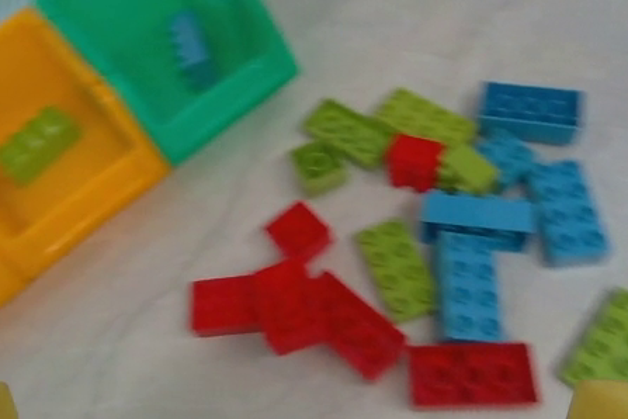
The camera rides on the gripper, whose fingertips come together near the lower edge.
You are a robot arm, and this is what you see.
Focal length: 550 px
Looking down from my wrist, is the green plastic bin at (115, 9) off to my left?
Yes.

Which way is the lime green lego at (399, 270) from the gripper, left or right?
Right.

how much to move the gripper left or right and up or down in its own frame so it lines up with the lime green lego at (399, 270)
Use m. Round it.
0.07 m right, 0.11 m down.

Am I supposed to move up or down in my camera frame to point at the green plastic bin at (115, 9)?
Up.

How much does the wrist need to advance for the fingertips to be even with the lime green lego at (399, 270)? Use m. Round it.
0.22 m.

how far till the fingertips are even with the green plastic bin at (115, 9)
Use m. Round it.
0.42 m.

